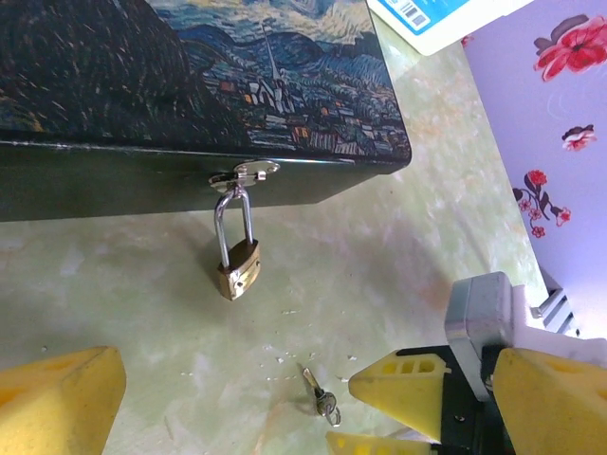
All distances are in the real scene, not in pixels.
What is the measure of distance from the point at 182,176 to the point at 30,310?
8.9cm

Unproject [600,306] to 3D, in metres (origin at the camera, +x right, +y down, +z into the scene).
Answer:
(0.488, 0.130, 0.605)

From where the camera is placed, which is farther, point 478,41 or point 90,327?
point 478,41

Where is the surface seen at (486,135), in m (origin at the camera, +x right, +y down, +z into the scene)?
(0.292, -0.148, 0.593)

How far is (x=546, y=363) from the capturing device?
0.081 meters

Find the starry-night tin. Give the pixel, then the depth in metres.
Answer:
(142, 85), 0.130 metres

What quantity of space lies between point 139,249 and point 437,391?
181 mm

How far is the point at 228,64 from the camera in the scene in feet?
0.518

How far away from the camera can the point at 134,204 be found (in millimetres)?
181

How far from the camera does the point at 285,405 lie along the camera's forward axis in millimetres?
230

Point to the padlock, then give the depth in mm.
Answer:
[237, 269], 203 mm

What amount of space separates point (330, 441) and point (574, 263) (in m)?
0.611

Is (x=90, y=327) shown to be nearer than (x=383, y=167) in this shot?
Yes

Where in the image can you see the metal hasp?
(245, 173)

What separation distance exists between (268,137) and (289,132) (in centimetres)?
1.4

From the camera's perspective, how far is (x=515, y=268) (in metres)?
0.527

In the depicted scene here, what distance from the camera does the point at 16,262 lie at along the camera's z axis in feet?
0.531

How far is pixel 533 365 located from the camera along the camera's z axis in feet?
0.261

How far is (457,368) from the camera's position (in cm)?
20.2

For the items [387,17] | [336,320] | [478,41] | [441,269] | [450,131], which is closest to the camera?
[336,320]
